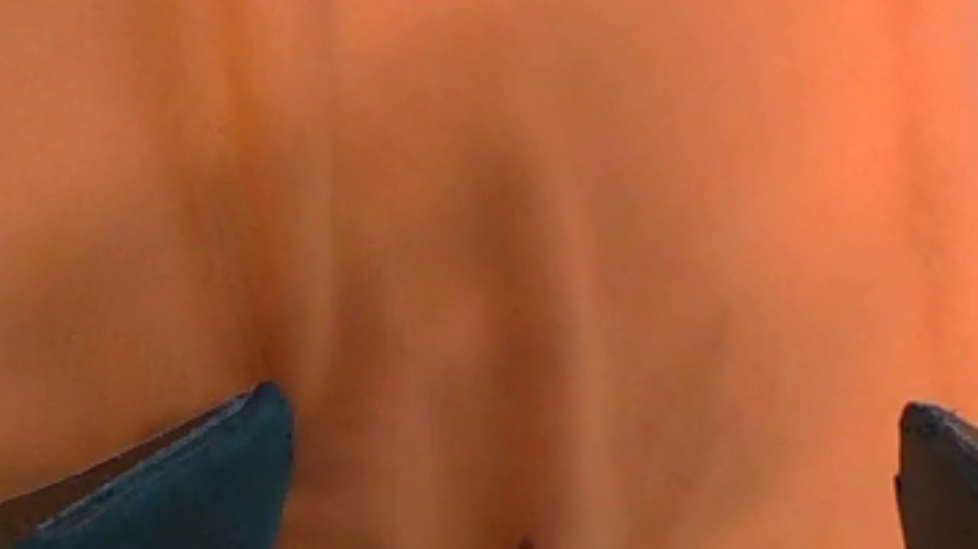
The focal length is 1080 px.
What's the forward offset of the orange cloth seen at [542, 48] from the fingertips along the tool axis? 6.4 cm.
